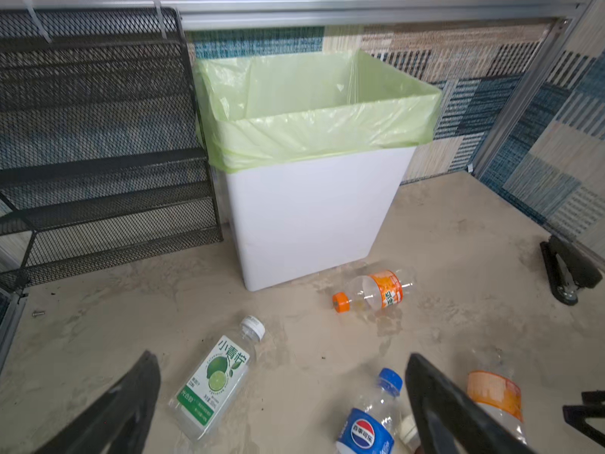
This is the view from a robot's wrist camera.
Prompt: how far the spot at x=336, y=211 from the spot at x=472, y=350
I need it in mm.
Response: 316 millimeters.

Prompt: How far would I have to move to get from the spot at x=155, y=171 to the spot at x=374, y=133 in a straight line? I need it in mm.
Response: 388 millimeters.

Prompt: dist the spot at x=45, y=228 to the spot at x=178, y=274? I need it in mm.
Response: 242 millimeters.

Prompt: quick q: the spot at x=45, y=228 under 700 millimeters from the cam? Reply YES or NO.
Response: YES.

